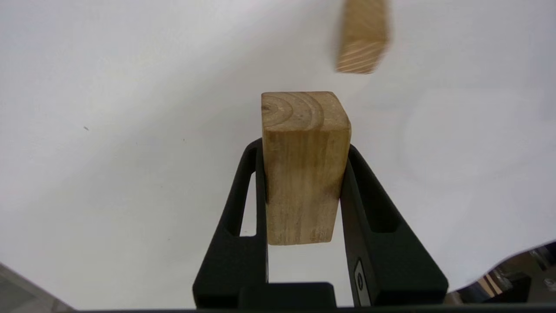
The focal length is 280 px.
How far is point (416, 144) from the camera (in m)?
0.22
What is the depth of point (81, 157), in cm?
22.2
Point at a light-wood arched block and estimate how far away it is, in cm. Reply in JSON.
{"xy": [303, 160], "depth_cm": 9.6}
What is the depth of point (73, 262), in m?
0.28
